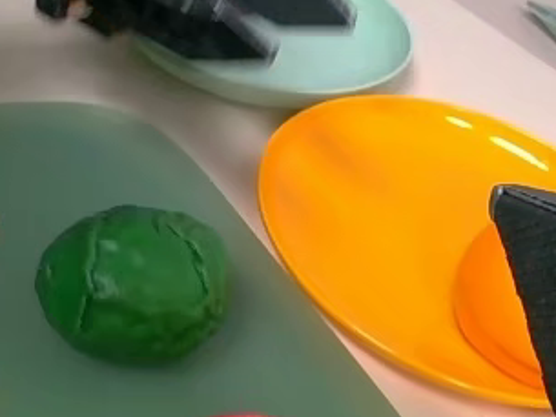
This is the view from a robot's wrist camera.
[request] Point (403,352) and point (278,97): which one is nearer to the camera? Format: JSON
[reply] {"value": "point (403,352)"}
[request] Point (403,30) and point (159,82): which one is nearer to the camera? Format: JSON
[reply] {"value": "point (159,82)"}
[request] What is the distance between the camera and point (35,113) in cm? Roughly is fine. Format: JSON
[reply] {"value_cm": 35}
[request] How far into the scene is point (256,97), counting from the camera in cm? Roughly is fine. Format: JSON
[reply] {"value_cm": 40}
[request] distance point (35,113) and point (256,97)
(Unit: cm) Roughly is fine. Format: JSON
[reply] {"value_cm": 12}
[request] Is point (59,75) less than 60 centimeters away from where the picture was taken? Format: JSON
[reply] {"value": true}
